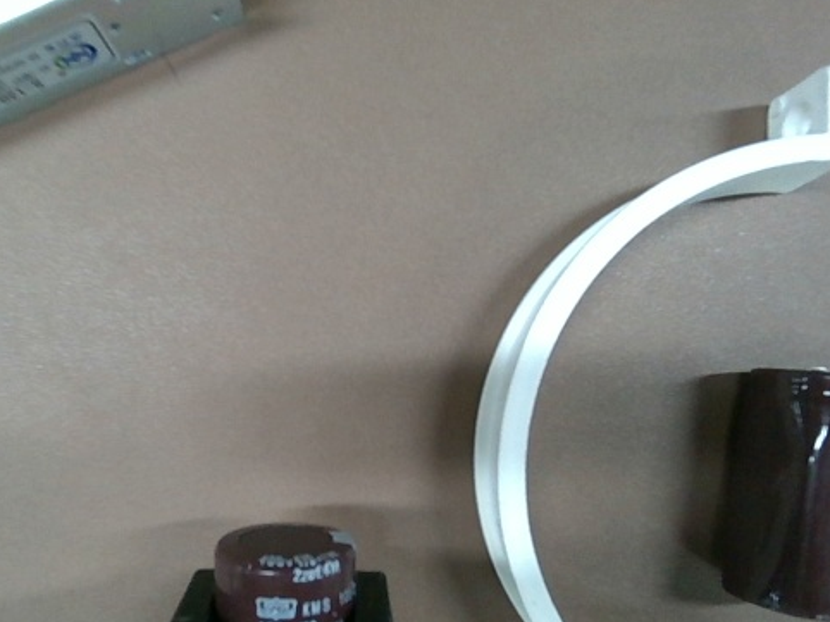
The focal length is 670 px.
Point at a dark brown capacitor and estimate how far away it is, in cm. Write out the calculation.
Pixel: (799, 485)
Endpoints: (791, 614), (808, 371)
Apparent size = sqrt((808 - 791)**2 + (614 - 371)**2) = 244 px
Real size ~ 6.1 cm
Distance = focal length * real size / apparent size = 670 * 6.1 / 244 = 16.7 cm
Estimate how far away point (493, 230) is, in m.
0.187
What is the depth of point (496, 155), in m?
0.186
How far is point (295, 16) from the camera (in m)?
0.184
